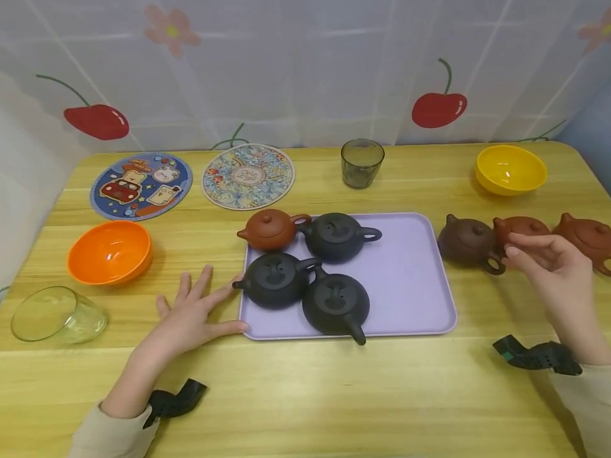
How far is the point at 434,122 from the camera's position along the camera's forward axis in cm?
57.4

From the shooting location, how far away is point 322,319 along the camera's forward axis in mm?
393

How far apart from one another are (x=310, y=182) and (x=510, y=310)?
393 mm

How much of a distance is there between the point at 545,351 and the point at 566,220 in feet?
0.812

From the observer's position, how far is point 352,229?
0.447 metres

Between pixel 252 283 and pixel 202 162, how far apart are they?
1.074 ft

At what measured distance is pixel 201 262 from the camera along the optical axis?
1.623 feet

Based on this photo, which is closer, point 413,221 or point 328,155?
point 413,221

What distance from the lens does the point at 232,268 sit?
48.8 centimetres

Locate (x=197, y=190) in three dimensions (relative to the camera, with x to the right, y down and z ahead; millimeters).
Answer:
(-201, -80, 574)

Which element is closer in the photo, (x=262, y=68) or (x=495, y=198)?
(x=262, y=68)

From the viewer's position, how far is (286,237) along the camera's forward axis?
463mm

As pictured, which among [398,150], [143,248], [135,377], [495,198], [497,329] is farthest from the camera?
[398,150]

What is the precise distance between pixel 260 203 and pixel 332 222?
164 millimetres

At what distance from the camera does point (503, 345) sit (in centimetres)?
34.6

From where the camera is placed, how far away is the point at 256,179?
1.901 feet

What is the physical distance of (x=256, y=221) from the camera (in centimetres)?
45.9

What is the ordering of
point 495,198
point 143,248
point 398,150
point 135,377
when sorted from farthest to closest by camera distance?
point 398,150 > point 495,198 > point 143,248 > point 135,377

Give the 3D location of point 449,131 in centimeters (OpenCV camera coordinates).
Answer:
(28.6, -21.6, 59.0)

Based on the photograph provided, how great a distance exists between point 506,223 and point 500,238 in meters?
0.027

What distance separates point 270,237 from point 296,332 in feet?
0.504

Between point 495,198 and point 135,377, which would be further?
point 495,198

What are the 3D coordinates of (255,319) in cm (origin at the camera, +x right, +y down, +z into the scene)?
(-7.1, 14.3, 43.4)
